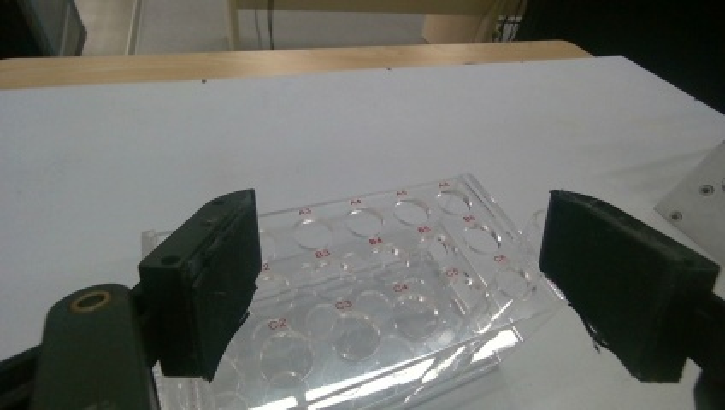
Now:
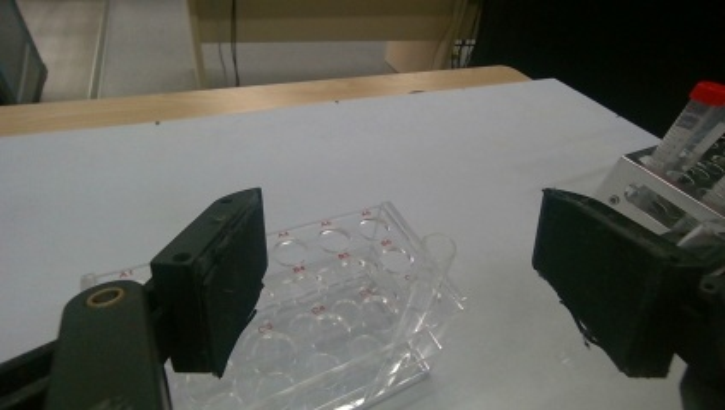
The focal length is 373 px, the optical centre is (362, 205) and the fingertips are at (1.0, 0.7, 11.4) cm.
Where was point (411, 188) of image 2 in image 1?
[471, 164]
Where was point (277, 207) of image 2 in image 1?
[329, 176]
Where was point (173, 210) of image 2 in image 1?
[220, 172]
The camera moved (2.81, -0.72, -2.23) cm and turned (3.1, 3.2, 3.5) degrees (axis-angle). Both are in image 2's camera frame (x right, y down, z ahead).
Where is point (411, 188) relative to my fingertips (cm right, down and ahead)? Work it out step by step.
Match in image 1: (471, 164)
Lens distortion: small
With the camera's turn undone = (471, 164) rotated by (-3.1, -3.2, -3.5) degrees = (446, 179)
Parallax in x = 446 - 411 = 35 px
Pixels from centre = 446 - 362 = 84 px
Depth = (focal length * move right - pixels from centre * move ahead) / parallax = (373 * 2.81 - 84 * (-2.23)) / 35 = (1048.13 - (-187.32)) / 35 = 1235.45 / 35 = 35.3 cm
Right of the camera = (x - centre x) * depth / focal length = (411 - 362) * 35.3 / 373 = 4.6 cm
Down from the camera = (y - centre y) * depth / focal length = (188 - 205) * 35.3 / 373 = -1.6 cm
From the fingertips = (right, down, depth) - fingertips = (4.6, -1.6, 35.3) - (1.0, 0.7, 11.4) = (3.6, -2.3, 23.9) cm
Between the fingers? no
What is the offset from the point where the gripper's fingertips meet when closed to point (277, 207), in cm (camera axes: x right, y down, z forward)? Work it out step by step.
Match in image 1: (329, 176)
Lens distortion: small
With the camera's turn undone = (329, 176) rotated by (-3.1, -3.2, -3.5) degrees = (307, 199)
Parallax in x = 307 - 277 = 30 px
Pixels from centre = 307 - 362 = -55 px
Depth = (focal length * move right - pixels from centre * move ahead) / parallax = (373 * 2.81 - (-55) * (-2.23)) / 30 = (1048.13 - 122.65) / 30 = 925.48 / 30 = 30.8 cm
Right of the camera = (x - centre x) * depth / focal length = (277 - 362) * 30.8 / 373 = -7.0 cm
Down from the camera = (y - centre y) * depth / focal length = (207 - 205) * 30.8 / 373 = 0.2 cm
From the fingertips = (right, down, depth) - fingertips = (-7.0, 0.2, 30.8) - (1.0, 0.7, 11.4) = (-8.0, -0.5, 19.4) cm
Between the fingers? no
